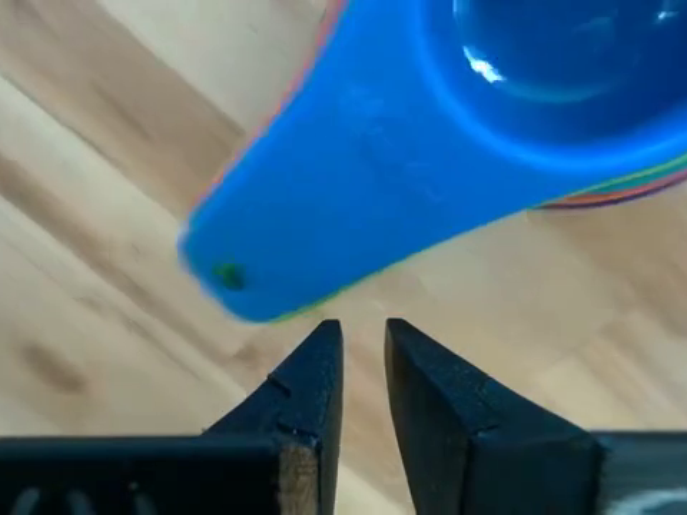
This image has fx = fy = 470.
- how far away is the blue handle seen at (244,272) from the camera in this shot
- 10.5 centimetres
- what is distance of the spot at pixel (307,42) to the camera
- 14.3 centimetres
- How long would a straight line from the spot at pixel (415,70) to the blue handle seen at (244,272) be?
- 5.6 centimetres
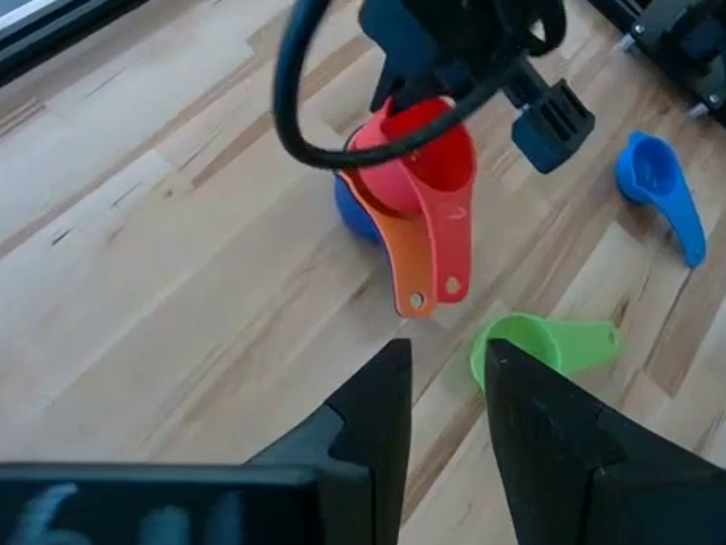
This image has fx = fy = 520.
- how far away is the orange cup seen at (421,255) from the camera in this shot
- 34.4 centimetres
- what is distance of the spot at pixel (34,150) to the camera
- 37.0 centimetres
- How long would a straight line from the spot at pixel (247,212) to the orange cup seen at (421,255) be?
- 13.7 centimetres
